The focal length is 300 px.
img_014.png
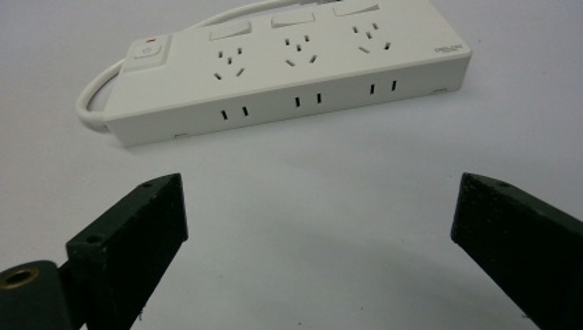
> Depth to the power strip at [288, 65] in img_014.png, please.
17.6 cm
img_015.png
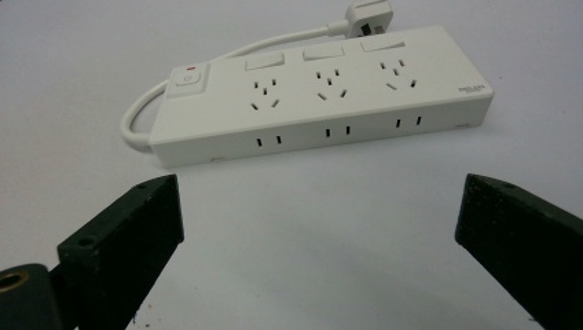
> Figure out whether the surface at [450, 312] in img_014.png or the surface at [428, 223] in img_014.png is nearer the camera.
The surface at [450, 312] in img_014.png
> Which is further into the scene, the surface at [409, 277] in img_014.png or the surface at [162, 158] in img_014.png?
The surface at [162, 158] in img_014.png
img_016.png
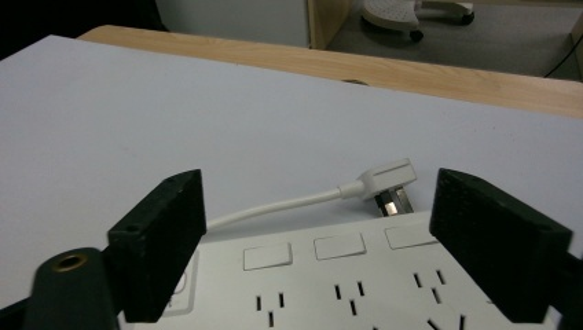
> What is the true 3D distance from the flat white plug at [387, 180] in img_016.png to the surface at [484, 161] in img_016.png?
10.2 cm
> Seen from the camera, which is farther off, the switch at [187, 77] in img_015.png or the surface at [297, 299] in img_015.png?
The switch at [187, 77] in img_015.png
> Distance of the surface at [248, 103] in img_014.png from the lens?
17.2 cm
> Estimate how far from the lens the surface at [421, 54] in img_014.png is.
16.7 cm
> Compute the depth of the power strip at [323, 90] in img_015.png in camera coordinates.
19.5 cm
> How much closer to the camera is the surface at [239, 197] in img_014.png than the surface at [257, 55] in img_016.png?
28.9 cm
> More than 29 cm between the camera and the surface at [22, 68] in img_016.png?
Yes
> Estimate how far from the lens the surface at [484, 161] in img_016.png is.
24.1 cm
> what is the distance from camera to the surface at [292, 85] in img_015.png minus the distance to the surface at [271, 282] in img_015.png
5.6 cm
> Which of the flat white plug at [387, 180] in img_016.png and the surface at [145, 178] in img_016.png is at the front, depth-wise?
The flat white plug at [387, 180] in img_016.png
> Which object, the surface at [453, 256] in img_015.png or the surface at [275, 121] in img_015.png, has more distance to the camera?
The surface at [275, 121] in img_015.png
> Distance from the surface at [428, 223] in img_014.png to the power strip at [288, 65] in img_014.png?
11.4 cm
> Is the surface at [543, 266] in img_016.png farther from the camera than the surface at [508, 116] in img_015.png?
No
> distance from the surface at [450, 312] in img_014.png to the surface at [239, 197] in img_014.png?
10.4 cm
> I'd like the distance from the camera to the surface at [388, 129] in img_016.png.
27.8 cm
